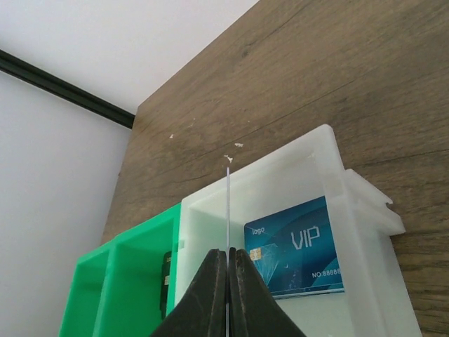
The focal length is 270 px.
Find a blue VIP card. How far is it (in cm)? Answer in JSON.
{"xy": [289, 243], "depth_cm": 18.5}
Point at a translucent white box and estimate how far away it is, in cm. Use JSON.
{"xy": [303, 171], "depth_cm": 15.6}
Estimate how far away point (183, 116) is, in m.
0.46
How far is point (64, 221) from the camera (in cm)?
57.5
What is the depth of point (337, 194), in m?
0.12
